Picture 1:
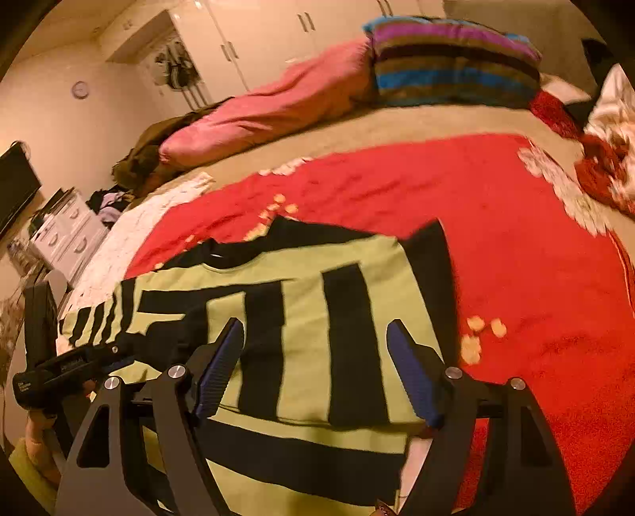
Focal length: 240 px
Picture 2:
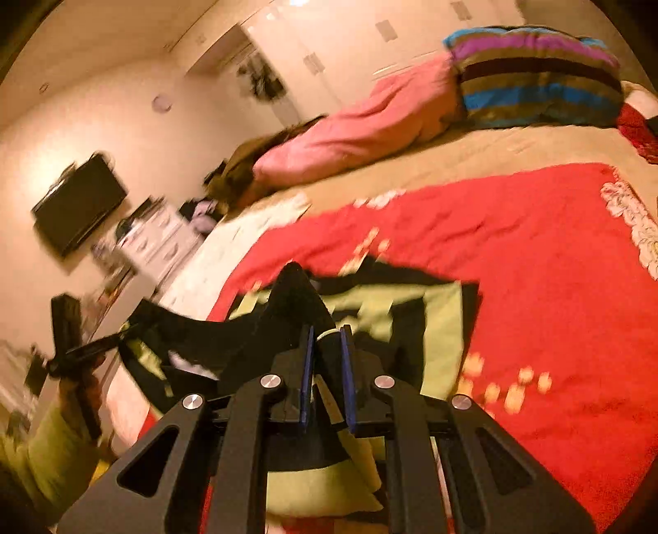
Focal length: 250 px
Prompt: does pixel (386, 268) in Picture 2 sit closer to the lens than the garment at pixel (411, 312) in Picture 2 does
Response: No.

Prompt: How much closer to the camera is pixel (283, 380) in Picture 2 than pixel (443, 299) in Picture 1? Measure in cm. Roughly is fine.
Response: 10 cm.

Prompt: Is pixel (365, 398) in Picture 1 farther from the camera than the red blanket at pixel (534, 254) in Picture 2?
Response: No.

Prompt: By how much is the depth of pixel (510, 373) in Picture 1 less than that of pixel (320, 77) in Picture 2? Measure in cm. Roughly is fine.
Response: 184 cm.

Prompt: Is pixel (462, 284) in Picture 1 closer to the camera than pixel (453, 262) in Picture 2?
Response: Yes.

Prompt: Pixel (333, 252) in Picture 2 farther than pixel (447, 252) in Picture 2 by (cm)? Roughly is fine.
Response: 14 cm.

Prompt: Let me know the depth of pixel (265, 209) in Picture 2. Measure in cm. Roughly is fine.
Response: 95 cm.

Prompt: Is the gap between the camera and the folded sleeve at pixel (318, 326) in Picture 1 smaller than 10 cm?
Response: No.

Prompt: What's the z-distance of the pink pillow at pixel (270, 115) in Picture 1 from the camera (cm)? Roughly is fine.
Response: 64 cm.

